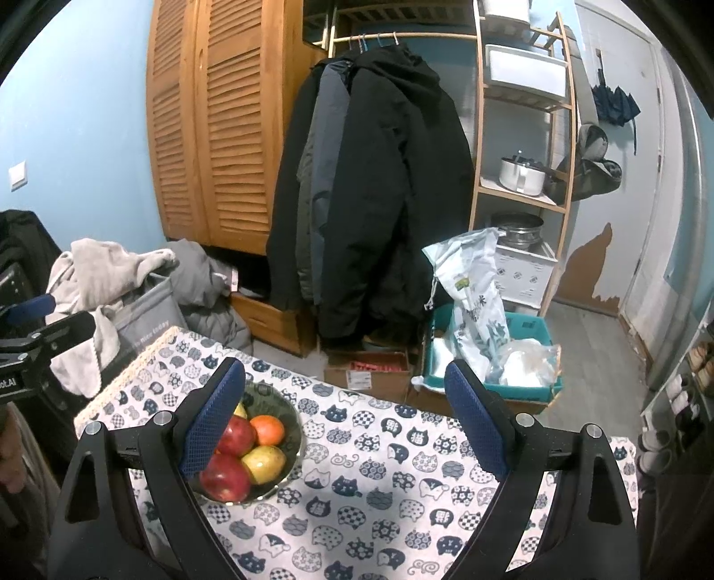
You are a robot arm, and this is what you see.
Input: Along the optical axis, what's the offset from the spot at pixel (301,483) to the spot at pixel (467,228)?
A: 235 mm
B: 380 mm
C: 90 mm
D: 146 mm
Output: B
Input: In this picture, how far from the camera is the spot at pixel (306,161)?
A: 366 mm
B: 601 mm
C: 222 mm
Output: B
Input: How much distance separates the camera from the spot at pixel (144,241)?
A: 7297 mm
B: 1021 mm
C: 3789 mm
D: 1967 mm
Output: B
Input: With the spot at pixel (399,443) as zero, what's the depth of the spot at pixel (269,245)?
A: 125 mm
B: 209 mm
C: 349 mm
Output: C
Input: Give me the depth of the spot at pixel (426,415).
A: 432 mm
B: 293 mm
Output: A
